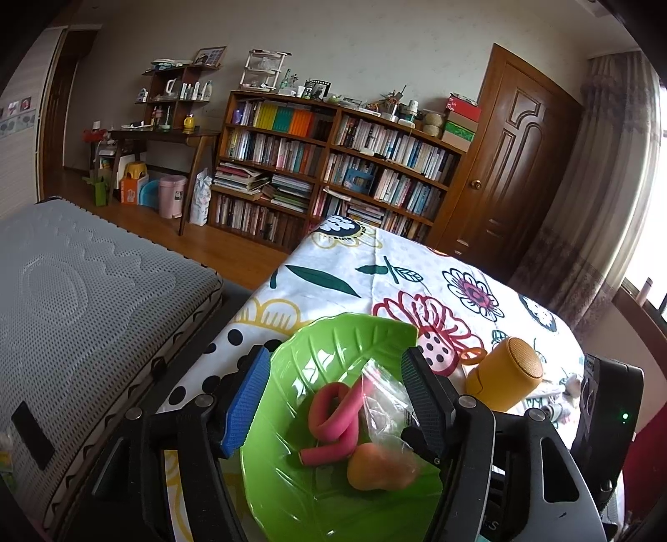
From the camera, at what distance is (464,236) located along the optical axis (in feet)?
5.613

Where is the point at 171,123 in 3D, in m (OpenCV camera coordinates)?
(-1.355, -1.318, 1.499)

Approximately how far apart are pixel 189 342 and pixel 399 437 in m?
0.674

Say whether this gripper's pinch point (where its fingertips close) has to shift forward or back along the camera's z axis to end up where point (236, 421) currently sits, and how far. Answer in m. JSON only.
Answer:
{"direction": "back", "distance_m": 0.057}

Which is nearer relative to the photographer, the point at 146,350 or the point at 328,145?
the point at 146,350

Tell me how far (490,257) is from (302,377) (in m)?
1.977

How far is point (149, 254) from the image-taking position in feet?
2.503

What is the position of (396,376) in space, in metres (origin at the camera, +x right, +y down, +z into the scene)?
(0.062, 0.094, 0.240)

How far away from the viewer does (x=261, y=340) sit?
24.9 centimetres

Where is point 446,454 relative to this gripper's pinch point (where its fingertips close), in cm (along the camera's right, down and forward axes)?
(3.4, 1.7, -7.1)

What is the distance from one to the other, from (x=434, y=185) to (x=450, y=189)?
0.100 meters

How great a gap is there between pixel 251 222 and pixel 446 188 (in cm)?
138.2

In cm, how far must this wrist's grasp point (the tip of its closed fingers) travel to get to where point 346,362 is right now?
12.6

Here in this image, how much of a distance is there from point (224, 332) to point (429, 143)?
159.4 centimetres

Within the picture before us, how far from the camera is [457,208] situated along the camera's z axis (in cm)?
162.5

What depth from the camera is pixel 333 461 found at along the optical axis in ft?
0.507

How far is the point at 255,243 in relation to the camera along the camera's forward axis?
183.0 centimetres

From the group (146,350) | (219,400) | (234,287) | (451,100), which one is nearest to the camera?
(219,400)

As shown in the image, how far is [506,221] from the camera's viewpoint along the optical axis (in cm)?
158.5

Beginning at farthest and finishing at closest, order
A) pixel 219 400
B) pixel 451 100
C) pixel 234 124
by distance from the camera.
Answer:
1. pixel 234 124
2. pixel 451 100
3. pixel 219 400

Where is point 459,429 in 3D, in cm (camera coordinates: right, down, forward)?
(3.9, 4.6, 6.4)

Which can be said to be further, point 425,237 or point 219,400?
point 425,237

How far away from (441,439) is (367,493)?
5.32 inches

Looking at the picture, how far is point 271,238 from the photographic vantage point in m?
1.844

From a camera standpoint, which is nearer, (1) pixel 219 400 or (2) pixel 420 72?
(1) pixel 219 400

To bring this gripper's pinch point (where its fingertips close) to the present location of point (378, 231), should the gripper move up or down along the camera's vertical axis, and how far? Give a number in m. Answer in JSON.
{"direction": "up", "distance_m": 0.152}

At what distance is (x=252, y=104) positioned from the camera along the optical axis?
4.655 ft
